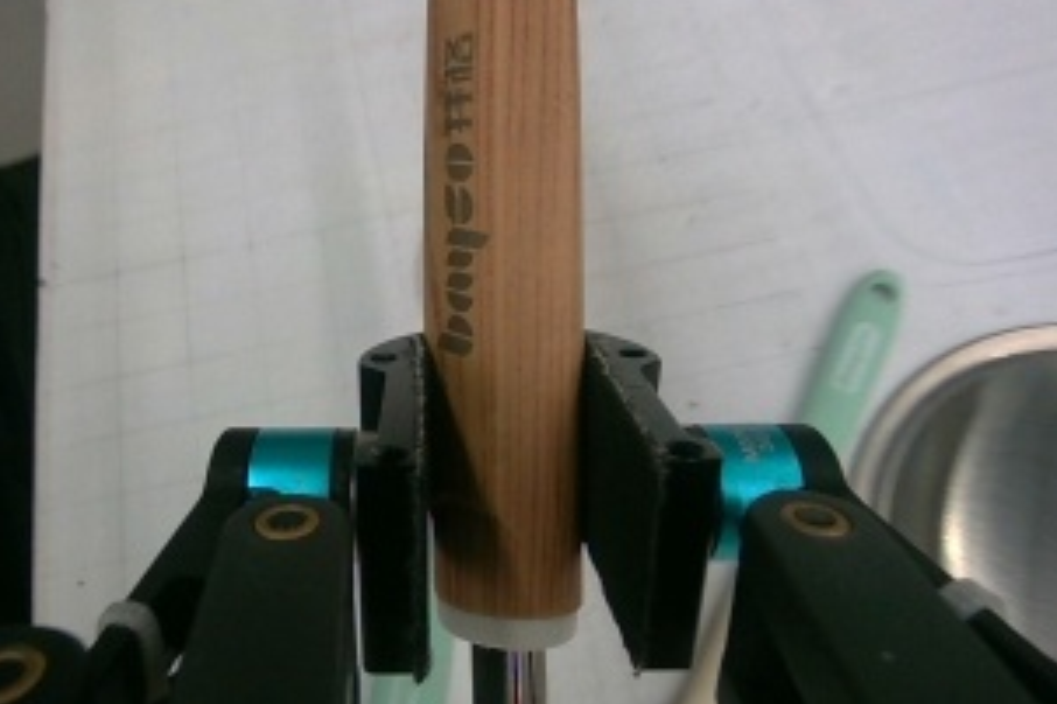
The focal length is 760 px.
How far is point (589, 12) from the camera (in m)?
0.289
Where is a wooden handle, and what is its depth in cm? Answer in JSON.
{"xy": [502, 180], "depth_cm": 9.5}
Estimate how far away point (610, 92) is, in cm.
27.3
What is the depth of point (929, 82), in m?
0.262
